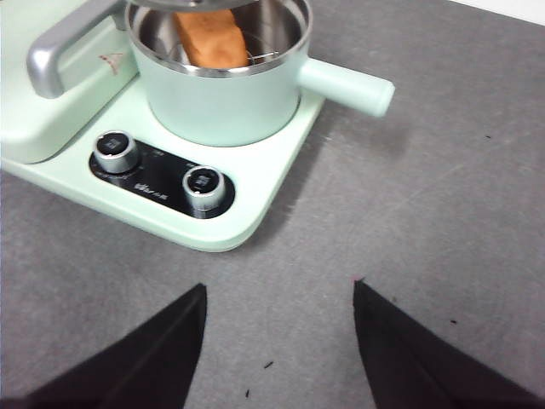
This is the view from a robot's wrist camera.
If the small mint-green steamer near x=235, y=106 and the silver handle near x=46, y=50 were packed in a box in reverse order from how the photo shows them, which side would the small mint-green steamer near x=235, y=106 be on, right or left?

left

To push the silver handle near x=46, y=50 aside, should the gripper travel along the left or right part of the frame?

left

